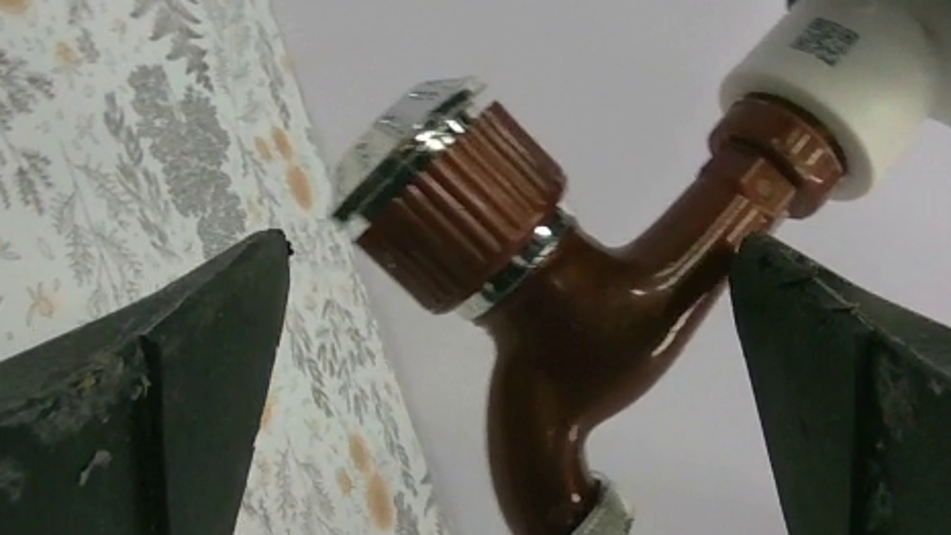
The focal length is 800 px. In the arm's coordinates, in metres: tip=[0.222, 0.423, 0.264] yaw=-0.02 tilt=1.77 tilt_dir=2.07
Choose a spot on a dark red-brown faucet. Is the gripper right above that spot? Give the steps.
Dark red-brown faucet: at (447, 192)
Going straight down, the gripper lands at: (507, 250)
Offset right in the image ≈ -0.021 m
Offset up in the image ≈ -0.018 m (measured parallel to the ground, though from here the point appears above the landing spot)
Image right, in the arm's axes = (cos(yaw), sin(yaw)) = (cos(-0.02), sin(-0.02)) = (1.000, -0.020)
Image up, in the arm's axes = (-sin(yaw), cos(yaw)) = (0.020, 1.000)
Move = offset right * image right + offset up * image up = -0.021 * (1.000, -0.020) + (-0.018) * (0.020, 1.000) = (-0.021, -0.018) m
Target = tip + move = (0.222, 0.423) + (-0.021, -0.018) = (0.201, 0.405) m
Distance to move = sqrt((-0.021)^2 + (-0.018)^2) = 0.028 m
Lined up (within 0.02 m)? 0.028 >= 0.02, so no
